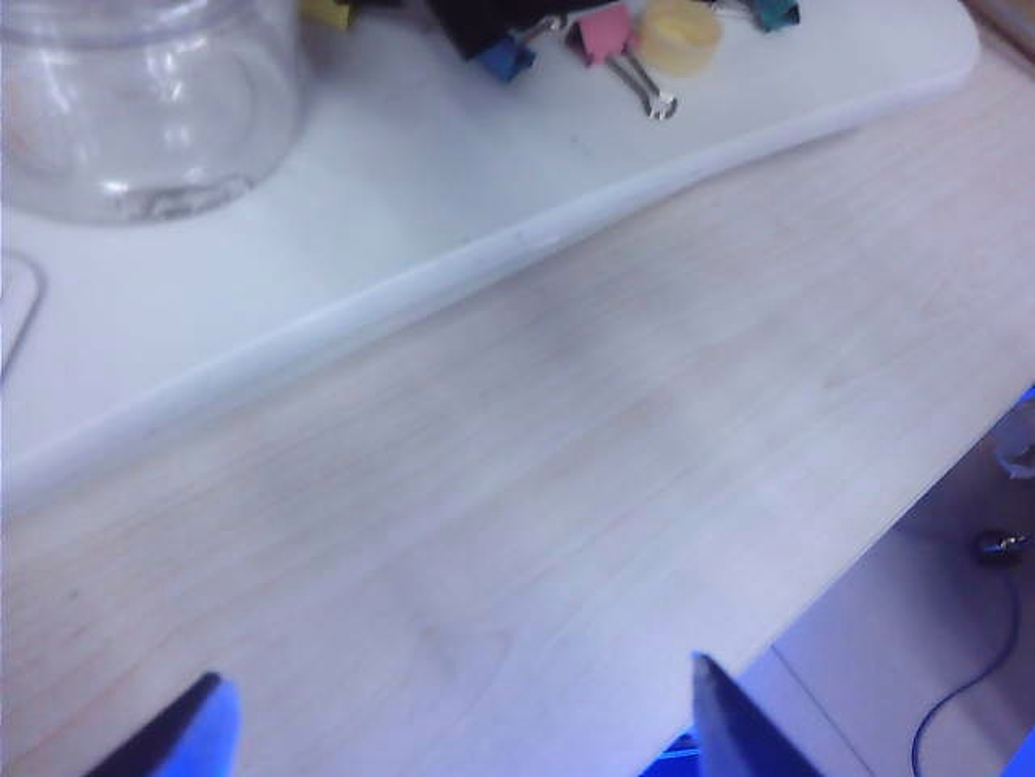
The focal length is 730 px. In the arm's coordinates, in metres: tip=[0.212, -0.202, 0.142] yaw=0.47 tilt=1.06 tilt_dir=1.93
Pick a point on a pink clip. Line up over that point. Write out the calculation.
Pink clip: at (602, 36)
Going straight down, the gripper lands at: (392, 767)
Offset right in the image ≈ 0.044 m
Offset up in the image ≈ 0.242 m
Image right, in the arm's axes = (cos(yaw), sin(yaw)) = (cos(0.47), sin(0.47)) = (0.892, 0.453)
Image up, in the arm's axes = (-sin(yaw), cos(yaw)) = (-0.453, 0.892)
Move = offset right * image right + offset up * image up = 0.044 * (0.892, 0.453) + 0.242 * (-0.453, 0.892) = (-0.070, 0.236) m
Goal = tip + move = (0.212, -0.202) + (-0.070, 0.236) = (0.142, 0.034) m
Length of the move = sqrt((-0.070)^2 + 0.236^2) = 0.246 m
Lined up already (within 0.02 m)? 0.246 >= 0.02, so no
